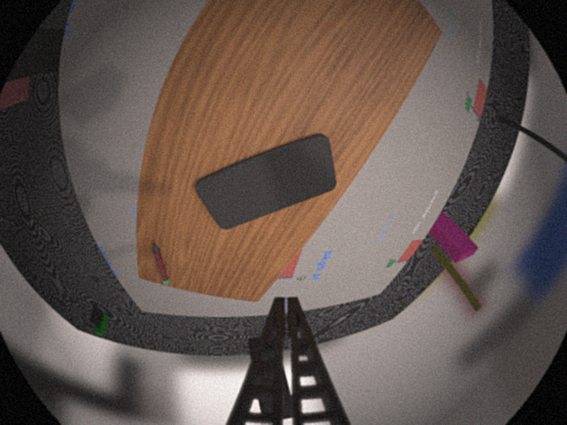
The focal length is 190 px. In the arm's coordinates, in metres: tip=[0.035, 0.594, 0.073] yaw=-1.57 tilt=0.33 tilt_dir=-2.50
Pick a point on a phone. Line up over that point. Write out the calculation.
Phone: at (268, 181)
Where the gripper would land: (257, 179)
Gap right in the image ≈ 0.011 m
Gap up in the image ≈ -0.004 m
Image right, in the arm's axes = (cos(yaw), sin(yaw)) = (cos(-1.57), sin(-1.57)) = (0.001, -1.000)
Image up, in the arm's axes = (-sin(yaw), cos(yaw)) = (1.000, 0.001)
Move = gap right × image right + gap up × image up = 0.011 × (0.001, -1.000) + (-0.004) × (1.000, 0.001) = (-0.004, -0.011) m
Target = tip + move = (0.035, 0.594) + (-0.004, -0.011) = (0.031, 0.583) m
Distance to move = √((-0.004)² + (-0.011)²) = 0.012 m
Already lined up (within 0.02 m)? 0.012 < 0.02, so yes
